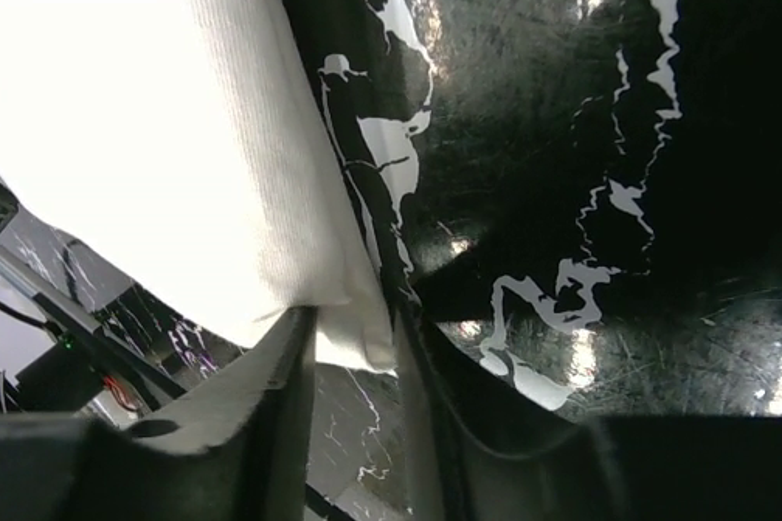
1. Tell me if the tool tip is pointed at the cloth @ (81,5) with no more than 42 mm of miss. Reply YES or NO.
NO.
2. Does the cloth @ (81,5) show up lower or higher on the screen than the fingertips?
Higher.
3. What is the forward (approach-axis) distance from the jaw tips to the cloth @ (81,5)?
3.8 cm.
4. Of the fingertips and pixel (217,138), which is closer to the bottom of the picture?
The fingertips.
